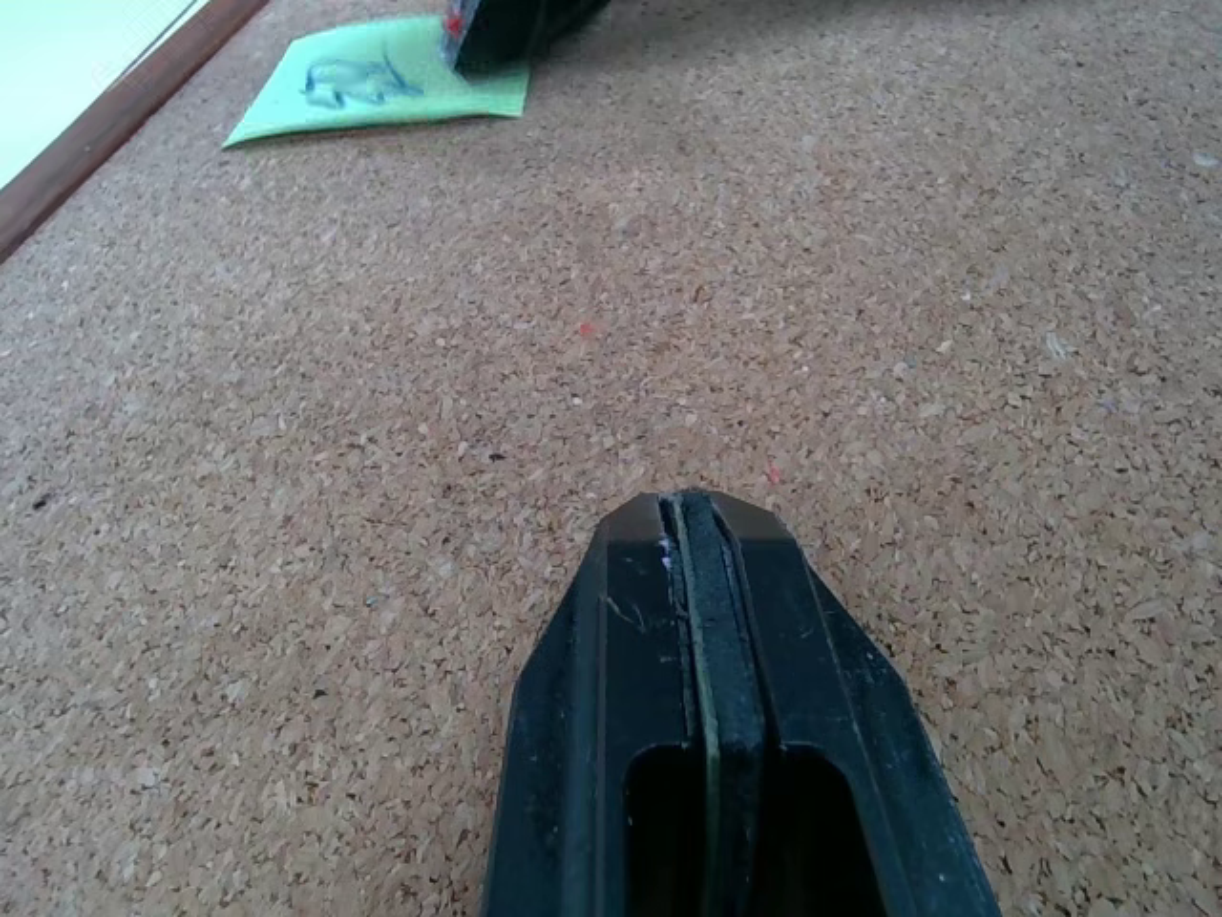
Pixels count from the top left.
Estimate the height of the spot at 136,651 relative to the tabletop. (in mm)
about 0 millimeters
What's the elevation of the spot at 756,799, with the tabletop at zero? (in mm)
about 30 millimeters
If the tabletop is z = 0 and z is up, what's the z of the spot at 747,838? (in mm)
about 26 millimeters
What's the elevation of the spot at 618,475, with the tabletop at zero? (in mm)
about 0 millimeters
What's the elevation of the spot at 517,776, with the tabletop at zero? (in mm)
about 34 millimeters
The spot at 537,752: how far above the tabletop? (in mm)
about 33 millimeters
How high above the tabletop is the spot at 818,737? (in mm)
about 34 millimeters
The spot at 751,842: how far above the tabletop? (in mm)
about 26 millimeters
